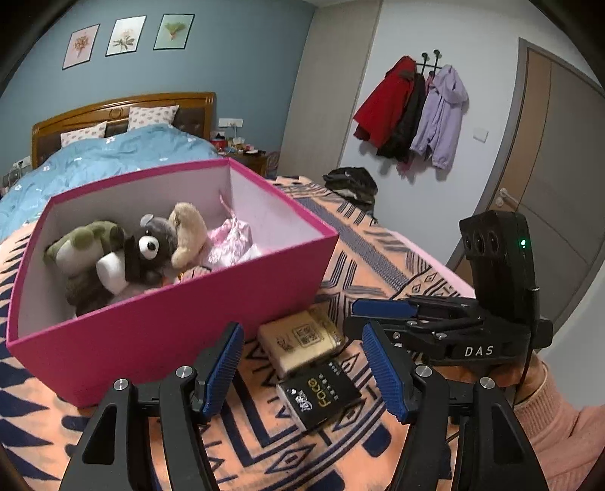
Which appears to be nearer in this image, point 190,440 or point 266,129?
point 190,440

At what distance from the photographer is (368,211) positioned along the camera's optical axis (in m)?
1.63

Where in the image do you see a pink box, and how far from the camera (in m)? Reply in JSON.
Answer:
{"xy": [189, 325], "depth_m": 0.146}

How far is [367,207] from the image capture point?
5.308ft

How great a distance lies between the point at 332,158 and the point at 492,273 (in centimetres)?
190.4

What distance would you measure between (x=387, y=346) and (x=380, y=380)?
1.5 centimetres

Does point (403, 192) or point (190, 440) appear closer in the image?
point (190, 440)

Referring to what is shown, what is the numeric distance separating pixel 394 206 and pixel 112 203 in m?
1.61

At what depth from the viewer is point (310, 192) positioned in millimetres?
571

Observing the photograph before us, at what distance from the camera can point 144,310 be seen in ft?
0.36

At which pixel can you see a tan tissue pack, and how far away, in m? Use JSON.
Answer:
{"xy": [303, 340], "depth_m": 0.207}

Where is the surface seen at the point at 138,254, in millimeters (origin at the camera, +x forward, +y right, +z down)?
(207, -180, -13)

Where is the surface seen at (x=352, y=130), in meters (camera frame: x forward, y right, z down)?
(1.579, 0.385, -1.069)

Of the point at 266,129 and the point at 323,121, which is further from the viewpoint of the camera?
the point at 266,129

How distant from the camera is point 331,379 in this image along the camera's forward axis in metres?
0.19

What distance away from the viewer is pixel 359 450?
0.15 metres

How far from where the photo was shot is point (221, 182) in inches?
13.15

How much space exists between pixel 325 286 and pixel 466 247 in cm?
18.3

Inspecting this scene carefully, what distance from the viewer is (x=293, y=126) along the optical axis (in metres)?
2.05

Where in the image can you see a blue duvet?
(114, 159)
